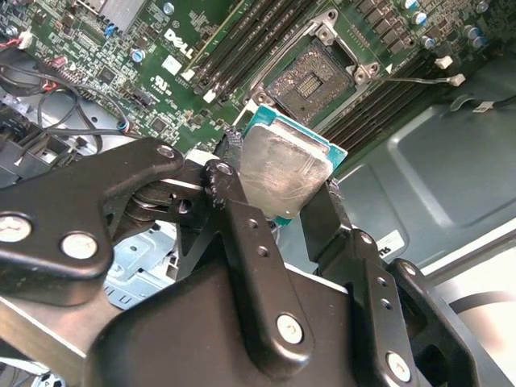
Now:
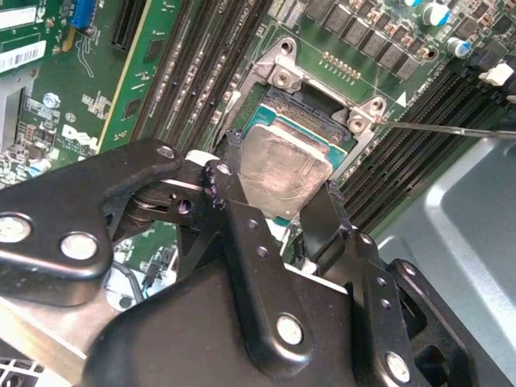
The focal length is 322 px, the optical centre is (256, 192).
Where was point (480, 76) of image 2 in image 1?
[435, 61]
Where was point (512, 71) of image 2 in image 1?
[452, 61]
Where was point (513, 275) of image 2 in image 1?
[430, 175]
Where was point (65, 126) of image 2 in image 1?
[169, 30]
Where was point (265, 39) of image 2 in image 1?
[320, 6]
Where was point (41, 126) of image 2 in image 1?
[152, 25]
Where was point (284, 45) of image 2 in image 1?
[330, 13]
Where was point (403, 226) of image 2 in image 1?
[371, 158]
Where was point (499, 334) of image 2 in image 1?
[417, 202]
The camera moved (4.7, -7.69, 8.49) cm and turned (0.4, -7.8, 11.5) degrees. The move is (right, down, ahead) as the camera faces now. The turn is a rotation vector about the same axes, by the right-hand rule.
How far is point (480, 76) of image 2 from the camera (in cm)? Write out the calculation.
In image 1: (435, 61)
Lens distortion: small
Without the rotation = (435, 61) rotated by (-0.4, 7.8, -11.5) degrees = (463, 12)
Shift in y = 12 - 76 = -64 px
Pixels from centre = 12 - 192 = -180 px
Depth = (focal length × move down - pixels from centre × move ahead) / shift = (322 × (-7.69) - (-180) × 8.49) / (-64) = (-2476.18 - (-1528.2)) / (-64) = -947.98 / (-64) = 14.8 cm
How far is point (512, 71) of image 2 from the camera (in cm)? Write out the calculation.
In image 1: (452, 61)
Lens distortion: small
Without the rotation = (452, 61) rotated by (-0.4, 7.8, -11.5) degrees = (483, 7)
Shift in y = 7 - 71 = -64 px
Pixels from centre = 7 - 192 = -185 px
Depth = (focal length × move down - pixels from centre × move ahead) / shift = (322 × (-7.69) - (-185) × 8.49) / (-64) = (-2476.18 - (-1570.65)) / (-64) = -905.53 / (-64) = 14.1 cm
